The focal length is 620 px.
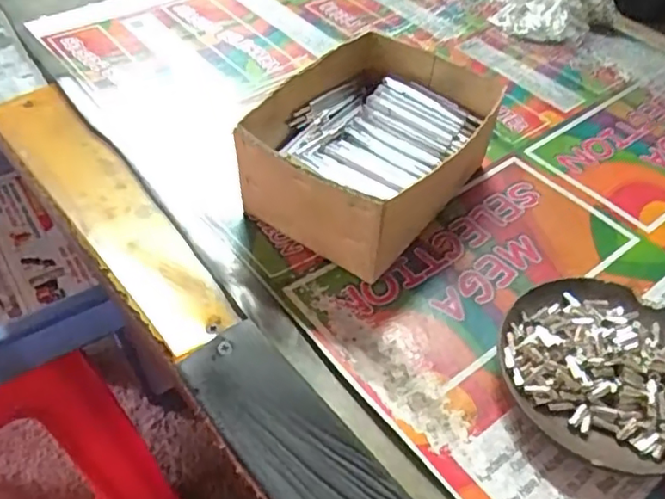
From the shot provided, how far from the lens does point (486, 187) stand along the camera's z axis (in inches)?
17.45

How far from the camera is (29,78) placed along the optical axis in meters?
0.518

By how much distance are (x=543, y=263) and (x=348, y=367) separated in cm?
15.1

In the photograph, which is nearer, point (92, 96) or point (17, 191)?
point (92, 96)

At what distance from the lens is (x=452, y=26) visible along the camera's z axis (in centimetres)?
59.3

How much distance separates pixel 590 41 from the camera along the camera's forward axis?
22.53 inches

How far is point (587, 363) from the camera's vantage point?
0.324m

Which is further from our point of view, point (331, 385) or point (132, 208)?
point (132, 208)

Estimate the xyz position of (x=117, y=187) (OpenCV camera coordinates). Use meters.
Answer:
(-0.150, -0.044, 0.430)

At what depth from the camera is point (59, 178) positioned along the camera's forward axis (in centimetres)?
43.2

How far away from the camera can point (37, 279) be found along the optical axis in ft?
1.908

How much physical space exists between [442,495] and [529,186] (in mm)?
238

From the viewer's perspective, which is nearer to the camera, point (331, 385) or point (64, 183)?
point (331, 385)

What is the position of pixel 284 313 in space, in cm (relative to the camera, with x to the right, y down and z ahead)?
(-2.9, 3.8, 36.5)

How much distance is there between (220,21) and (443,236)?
32.2 cm

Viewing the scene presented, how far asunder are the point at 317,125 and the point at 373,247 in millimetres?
118

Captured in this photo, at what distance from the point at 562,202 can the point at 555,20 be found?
0.222 metres

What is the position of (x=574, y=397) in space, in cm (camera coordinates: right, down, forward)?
(12.4, 7.6, 32.1)

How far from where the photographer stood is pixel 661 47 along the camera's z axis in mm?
584

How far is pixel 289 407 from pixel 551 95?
359 mm

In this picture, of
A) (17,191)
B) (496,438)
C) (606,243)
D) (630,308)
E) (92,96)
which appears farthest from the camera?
(17,191)

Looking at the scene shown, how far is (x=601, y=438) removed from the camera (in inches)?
12.27

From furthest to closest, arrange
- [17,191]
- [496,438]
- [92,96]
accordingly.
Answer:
[17,191] → [92,96] → [496,438]
